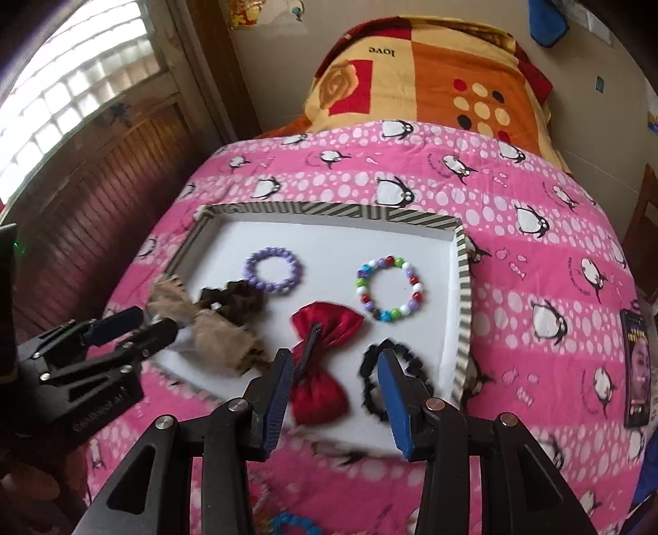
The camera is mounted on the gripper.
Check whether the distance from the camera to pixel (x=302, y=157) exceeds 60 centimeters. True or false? False.
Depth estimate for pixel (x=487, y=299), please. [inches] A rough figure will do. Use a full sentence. Along the camera's viewing axis, pixel (x=487, y=299) is 9 inches out.
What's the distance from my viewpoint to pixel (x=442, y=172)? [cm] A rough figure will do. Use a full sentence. Seen from the camera, pixel (x=442, y=172) lies at a depth of 30 centimeters.
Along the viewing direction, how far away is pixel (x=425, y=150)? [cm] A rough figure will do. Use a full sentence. Pixel (x=425, y=150) appears at a camera distance of 32 centimeters.
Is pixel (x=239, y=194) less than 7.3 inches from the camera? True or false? False.
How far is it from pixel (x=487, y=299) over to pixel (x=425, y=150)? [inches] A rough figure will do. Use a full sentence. The actual distance between pixel (x=487, y=299) and pixel (x=425, y=150) is close to 10 inches.
